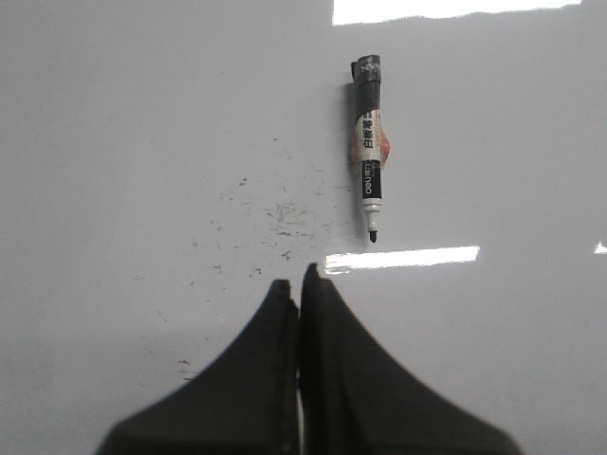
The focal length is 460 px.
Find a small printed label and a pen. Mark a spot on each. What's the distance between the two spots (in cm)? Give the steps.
Small printed label: pixel (372, 174), depth ~ 32.9 cm
Pen: pixel (370, 147), depth ~ 33.2 cm
Gap in the image plane ~ 2.0 cm
Depth gap = 33.2 - 32.9 = 0.3 cm
Straight-line distance = sqrt(gap in the image plane**2 + depth gap**2) = sqrt(2.0**2 + 0.3**2) = 2.0 cm
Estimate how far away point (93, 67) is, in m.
0.363
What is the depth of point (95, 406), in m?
0.322
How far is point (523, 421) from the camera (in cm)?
32.5
